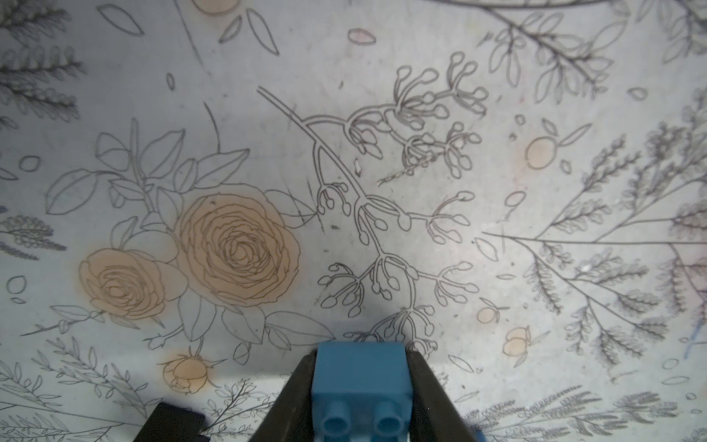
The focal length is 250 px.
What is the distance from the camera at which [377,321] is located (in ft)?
0.30

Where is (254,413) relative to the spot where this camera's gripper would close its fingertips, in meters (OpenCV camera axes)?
(-0.044, 0.026, 0.011)

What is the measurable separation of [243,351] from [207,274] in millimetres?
32

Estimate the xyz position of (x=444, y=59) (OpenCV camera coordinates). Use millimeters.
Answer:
(22, -39, 64)

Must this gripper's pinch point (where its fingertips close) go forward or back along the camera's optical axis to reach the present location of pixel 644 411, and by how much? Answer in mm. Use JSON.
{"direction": "forward", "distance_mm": 18}

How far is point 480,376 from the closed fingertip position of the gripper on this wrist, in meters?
0.05

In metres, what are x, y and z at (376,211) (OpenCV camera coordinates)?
(0.006, -0.003, 0.077)

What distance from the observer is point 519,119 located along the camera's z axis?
70mm

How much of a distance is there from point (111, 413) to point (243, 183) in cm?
11.4

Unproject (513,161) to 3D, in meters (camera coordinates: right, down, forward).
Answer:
(0.046, -0.017, 0.073)

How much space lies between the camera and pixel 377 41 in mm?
62

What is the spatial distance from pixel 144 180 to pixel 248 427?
0.338 ft

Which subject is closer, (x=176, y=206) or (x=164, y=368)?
(x=176, y=206)

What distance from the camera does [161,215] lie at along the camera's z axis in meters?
0.08

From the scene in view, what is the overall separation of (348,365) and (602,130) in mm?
102

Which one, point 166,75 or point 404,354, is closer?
point 166,75

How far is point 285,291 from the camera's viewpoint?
86 millimetres

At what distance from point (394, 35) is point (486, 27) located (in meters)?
0.02

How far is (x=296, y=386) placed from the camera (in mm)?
74

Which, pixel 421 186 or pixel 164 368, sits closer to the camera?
pixel 421 186

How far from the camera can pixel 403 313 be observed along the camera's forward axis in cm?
9.1

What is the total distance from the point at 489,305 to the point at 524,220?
3.1 cm

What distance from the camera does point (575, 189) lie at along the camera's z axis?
7.7 cm

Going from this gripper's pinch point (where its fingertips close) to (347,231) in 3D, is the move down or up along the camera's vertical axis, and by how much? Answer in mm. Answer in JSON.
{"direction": "up", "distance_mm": 48}

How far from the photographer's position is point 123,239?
3.06 inches
